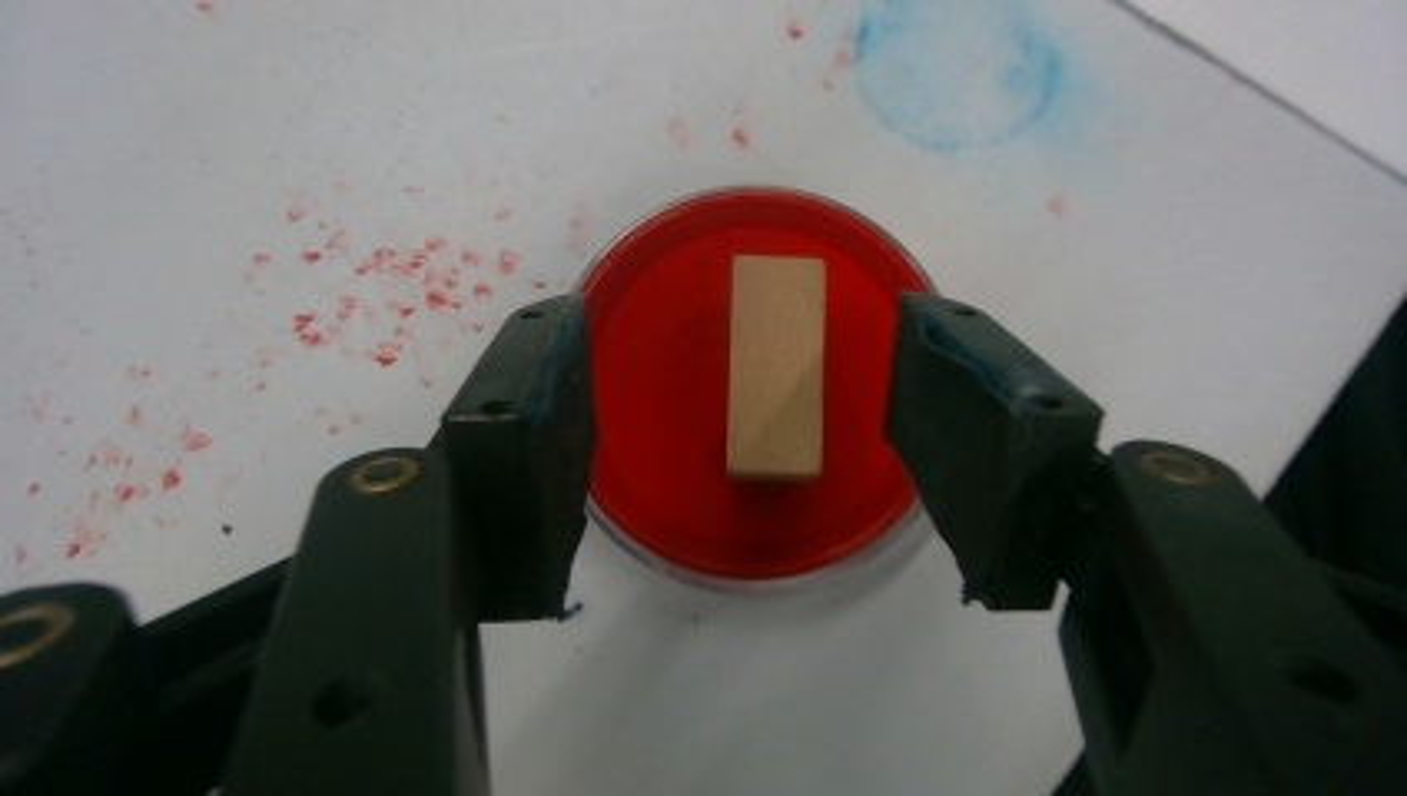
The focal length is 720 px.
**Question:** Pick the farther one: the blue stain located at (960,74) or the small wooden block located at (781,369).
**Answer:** the blue stain

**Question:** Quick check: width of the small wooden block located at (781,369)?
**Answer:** around 14 mm

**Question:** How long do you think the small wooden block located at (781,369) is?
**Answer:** around 35 mm

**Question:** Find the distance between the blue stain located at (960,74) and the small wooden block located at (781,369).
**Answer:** around 98 mm

